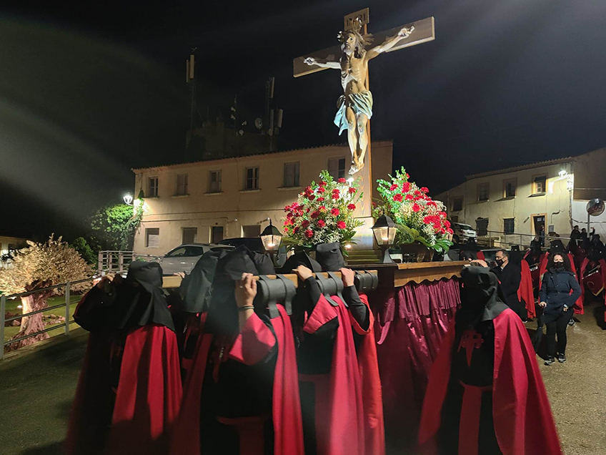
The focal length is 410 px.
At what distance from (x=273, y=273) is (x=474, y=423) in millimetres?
1649

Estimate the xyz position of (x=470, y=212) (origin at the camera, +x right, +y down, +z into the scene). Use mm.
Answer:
(12116, -1059, 29357)

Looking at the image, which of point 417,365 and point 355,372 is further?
point 417,365

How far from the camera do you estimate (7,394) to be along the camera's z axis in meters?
4.96

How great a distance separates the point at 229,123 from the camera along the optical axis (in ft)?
89.3

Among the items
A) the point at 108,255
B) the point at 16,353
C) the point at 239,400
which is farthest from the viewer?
the point at 108,255

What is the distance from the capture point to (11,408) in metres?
4.54

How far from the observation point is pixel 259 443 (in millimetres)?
2046

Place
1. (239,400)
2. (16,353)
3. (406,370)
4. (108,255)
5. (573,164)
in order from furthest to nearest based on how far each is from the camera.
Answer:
(573,164), (108,255), (16,353), (406,370), (239,400)

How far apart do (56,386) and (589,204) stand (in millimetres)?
20367

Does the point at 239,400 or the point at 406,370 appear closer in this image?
the point at 239,400

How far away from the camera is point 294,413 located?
1901 mm

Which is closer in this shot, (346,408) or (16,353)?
(346,408)

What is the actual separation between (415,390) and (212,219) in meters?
18.5

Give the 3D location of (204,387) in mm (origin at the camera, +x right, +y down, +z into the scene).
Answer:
(-512, 831, 2108)

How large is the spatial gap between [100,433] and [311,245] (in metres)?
3.31

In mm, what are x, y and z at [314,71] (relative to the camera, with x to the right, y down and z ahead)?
(232, -3290, 8540)

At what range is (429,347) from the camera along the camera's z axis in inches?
165

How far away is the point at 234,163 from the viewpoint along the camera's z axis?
833 inches

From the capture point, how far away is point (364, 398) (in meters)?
2.44

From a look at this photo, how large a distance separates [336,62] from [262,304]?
720 cm

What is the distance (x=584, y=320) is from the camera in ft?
29.2

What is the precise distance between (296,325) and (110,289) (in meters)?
1.13
